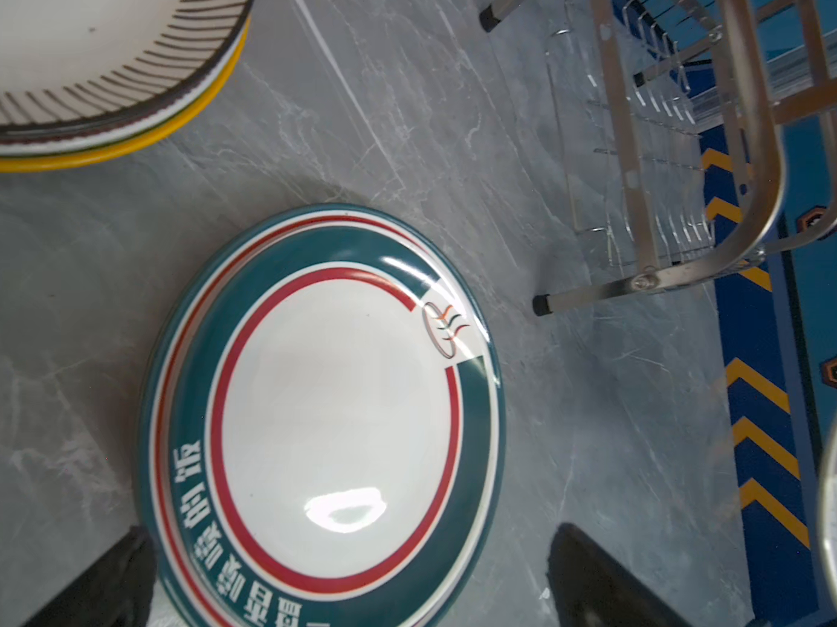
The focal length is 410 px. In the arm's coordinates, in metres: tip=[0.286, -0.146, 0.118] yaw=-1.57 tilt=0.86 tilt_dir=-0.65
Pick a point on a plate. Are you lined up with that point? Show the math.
Plate: at (324, 400)
Spot straight below the gripper: (238, 484)
Gap right in the picture ≈ 0.042 m
Gap up in the picture ≈ 0.031 m
Picture right, in the arm's axes = (cos(yaw), sin(yaw)) = (cos(-1.57), sin(-1.57)) = (0.001, -1.000)
Picture up, in the arm's axes = (-sin(yaw), cos(yaw)) = (1.000, 0.001)
Move = gap right × picture right + gap up × picture up = 0.042 × (0.001, -1.000) + 0.031 × (1.000, 0.001) = (0.031, -0.042) m
Goal = tip + move = (0.286, -0.146) + (0.031, -0.042) = (0.317, -0.188) m
Length of the move = √(0.031² + (-0.042)²) = 0.052 m
Lined up (within 0.02 m)? 0.052 ≥ 0.02, so no
